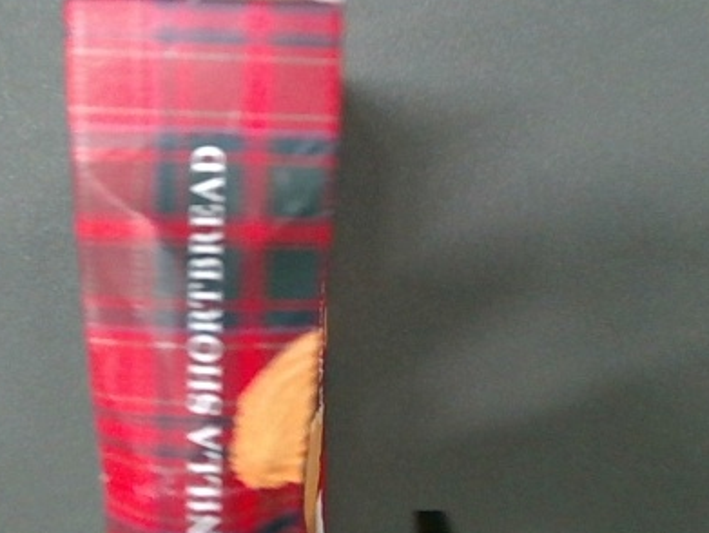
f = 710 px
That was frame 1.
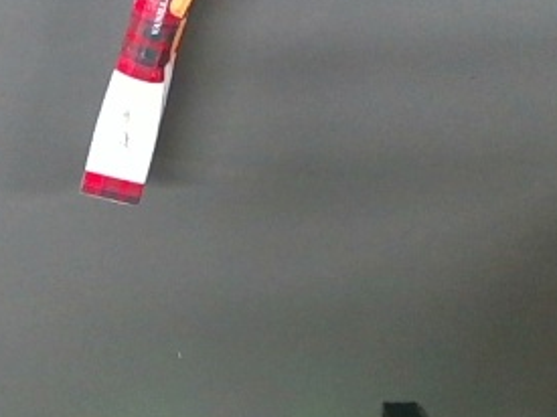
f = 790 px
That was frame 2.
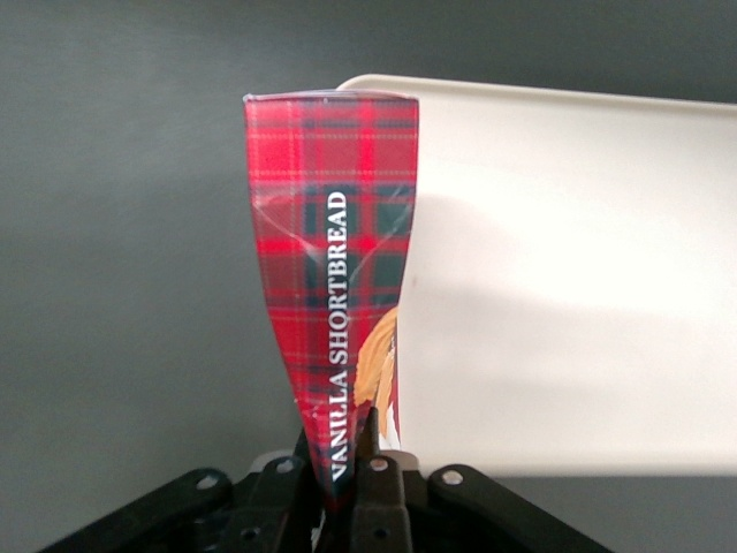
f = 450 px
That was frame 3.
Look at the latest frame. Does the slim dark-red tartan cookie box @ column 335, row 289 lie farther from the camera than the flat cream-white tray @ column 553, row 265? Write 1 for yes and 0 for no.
0
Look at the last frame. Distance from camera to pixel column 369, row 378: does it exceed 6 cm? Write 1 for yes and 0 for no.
1
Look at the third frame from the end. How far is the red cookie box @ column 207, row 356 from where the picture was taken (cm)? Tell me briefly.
It's roughly 10.8 cm from the lens.
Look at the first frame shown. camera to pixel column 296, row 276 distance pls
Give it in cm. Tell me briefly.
Roughly 10.8 cm from the viewpoint.
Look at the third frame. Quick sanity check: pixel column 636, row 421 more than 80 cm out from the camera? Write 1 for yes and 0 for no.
0
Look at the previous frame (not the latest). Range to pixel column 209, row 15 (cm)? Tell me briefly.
Looks like 58.2 cm.
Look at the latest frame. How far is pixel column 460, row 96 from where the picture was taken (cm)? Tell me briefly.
About 29.1 cm from the camera.
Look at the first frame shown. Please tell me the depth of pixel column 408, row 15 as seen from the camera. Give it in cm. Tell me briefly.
Looks like 20.0 cm.
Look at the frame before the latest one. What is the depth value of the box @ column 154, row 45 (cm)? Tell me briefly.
51.8 cm from the camera.
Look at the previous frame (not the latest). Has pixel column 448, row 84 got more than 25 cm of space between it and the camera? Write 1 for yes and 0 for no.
1
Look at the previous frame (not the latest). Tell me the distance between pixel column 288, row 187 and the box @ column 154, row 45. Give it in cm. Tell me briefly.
About 18.5 cm.
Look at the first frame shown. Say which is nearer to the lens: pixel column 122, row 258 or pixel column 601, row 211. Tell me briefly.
It's pixel column 122, row 258.
